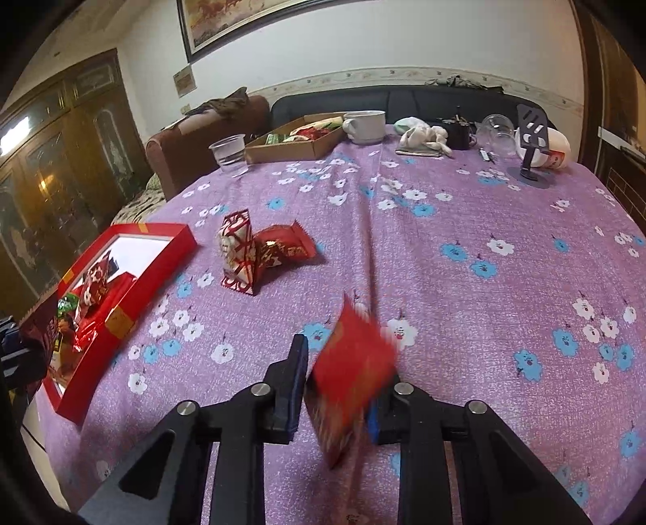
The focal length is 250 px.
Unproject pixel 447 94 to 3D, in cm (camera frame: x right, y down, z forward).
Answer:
(65.8, -102.3, 98.3)

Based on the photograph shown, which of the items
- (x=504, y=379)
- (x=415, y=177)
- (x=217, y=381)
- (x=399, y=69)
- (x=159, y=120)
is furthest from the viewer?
(x=159, y=120)

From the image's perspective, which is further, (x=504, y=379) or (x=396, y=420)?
(x=504, y=379)

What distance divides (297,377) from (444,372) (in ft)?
0.288

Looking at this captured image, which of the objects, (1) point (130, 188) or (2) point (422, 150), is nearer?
(2) point (422, 150)

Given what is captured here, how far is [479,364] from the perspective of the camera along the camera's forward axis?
122mm

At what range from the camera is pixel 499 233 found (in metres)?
0.200

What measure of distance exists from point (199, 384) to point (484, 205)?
0.323m

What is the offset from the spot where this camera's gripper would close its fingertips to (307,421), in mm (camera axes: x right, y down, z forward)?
(-13, 41, -11)

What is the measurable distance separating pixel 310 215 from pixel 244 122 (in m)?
1.551

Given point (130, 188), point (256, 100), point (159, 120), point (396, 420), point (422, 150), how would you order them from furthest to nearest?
1. point (130, 188)
2. point (159, 120)
3. point (256, 100)
4. point (422, 150)
5. point (396, 420)

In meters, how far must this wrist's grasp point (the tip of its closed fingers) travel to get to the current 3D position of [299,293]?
0.068

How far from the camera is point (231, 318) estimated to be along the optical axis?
0.598ft

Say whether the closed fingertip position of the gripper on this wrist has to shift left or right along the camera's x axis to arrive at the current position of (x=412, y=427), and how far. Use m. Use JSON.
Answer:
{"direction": "right", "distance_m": 0.023}

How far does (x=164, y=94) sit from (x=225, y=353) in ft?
10.022

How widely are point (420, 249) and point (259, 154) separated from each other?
406 mm

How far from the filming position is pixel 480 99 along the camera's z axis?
2.983 ft

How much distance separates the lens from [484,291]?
159mm

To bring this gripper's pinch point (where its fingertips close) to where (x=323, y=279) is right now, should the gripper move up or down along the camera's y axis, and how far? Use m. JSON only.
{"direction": "up", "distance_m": 0.035}

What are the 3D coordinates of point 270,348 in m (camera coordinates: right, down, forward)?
(-0.039, 0.047, 0.157)

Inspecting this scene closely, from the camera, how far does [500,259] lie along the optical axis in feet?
0.581

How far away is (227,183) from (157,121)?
294.3 cm

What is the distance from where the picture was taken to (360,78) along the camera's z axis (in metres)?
1.236

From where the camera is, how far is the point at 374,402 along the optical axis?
0.250ft

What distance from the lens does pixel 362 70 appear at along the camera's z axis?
118.6cm

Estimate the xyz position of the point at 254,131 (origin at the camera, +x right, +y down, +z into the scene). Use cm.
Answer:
(-51.8, -101.4, 144.7)

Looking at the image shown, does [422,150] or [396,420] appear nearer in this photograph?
[396,420]
